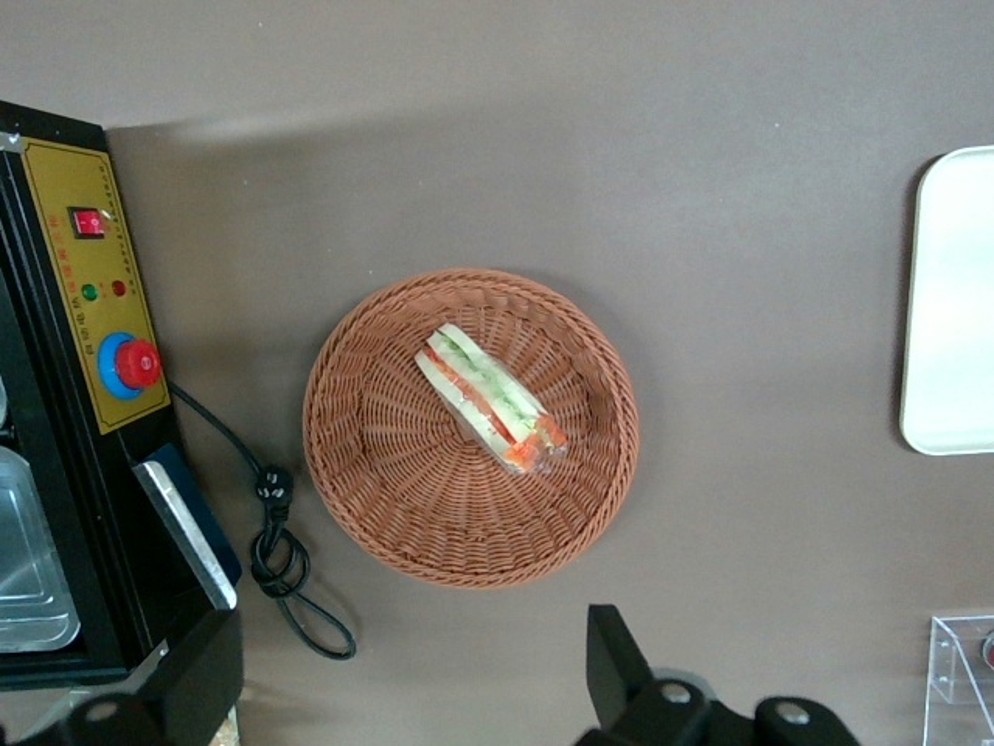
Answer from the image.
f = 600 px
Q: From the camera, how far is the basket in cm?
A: 58.2 cm
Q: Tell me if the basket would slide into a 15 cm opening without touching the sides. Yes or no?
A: no
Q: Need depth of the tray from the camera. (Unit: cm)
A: 51.4 cm
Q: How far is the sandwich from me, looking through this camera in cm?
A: 46.4 cm
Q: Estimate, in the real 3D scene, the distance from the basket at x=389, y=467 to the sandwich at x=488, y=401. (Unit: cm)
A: 16.8 cm
